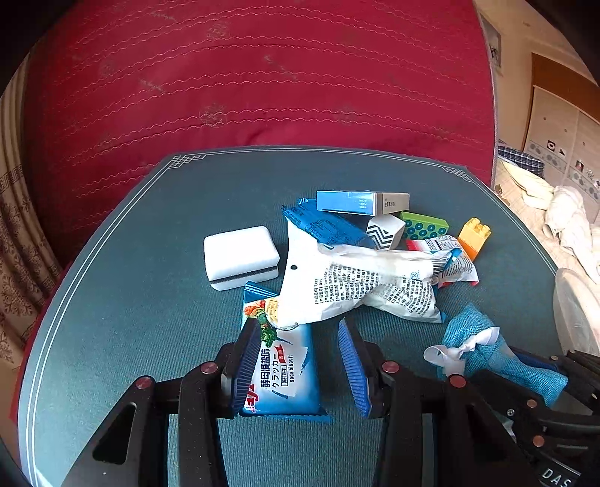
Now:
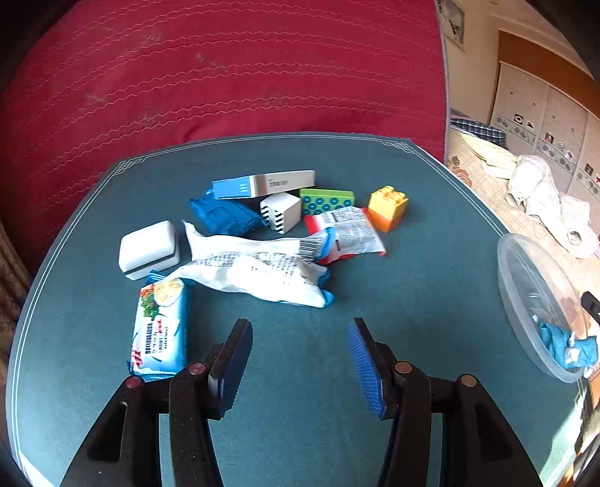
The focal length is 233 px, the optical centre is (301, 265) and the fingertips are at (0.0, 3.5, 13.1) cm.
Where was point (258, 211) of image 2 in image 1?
[364, 229]
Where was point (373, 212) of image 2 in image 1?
[463, 242]
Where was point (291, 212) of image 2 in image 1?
[398, 234]
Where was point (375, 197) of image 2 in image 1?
[467, 228]
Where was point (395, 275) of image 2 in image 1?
[485, 305]
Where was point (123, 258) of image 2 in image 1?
[210, 264]
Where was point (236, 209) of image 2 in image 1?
[342, 224]
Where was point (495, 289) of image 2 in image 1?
[553, 321]
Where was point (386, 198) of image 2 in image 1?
[476, 230]
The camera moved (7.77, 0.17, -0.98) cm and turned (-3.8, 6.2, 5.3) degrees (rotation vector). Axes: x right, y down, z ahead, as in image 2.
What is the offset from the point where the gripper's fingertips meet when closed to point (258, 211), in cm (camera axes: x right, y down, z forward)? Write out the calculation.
Same point in image 1: (364, 229)
Lens distortion: small
Corrected for the turn = (364, 229) rotated by (3.8, -6.2, -5.3) degrees = (334, 209)
Disparity in x = 334 − 258 = 76 px
Pixels from centre = 334 − 301 = 33 px
Depth = (focal length × move right − pixels from centre × move ahead) / disparity = (233 × 7.77 − 33 × (-0.98)) / 76 = (1810.41 − (-32.34)) / 76 = 1842.75 / 76 = 24.2 cm
Right of the camera ≈ -4.6 cm
Down from the camera ≈ -5.8 cm
Offset = (right, down, depth) − fingertips = (-4.6, -5.8, 24.2) − (0.0, 3.5, 13.1) = (-4.6, -9.3, 11.1) cm
Would closing now pinch that exact spot? no
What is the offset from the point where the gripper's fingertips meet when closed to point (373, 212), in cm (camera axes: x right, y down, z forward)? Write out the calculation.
Same point in image 1: (463, 242)
Lens distortion: too large to triangulate
Estimated depth ≈ 24.3 cm
Right of the camera ≈ 8.0 cm
Down from the camera ≈ -5.8 cm
Offset = (right, down, depth) − fingertips = (8.0, -5.8, 24.3) − (0.0, 3.5, 13.1) = (8.0, -9.3, 11.2) cm
Would closing now pinch that exact spot? no
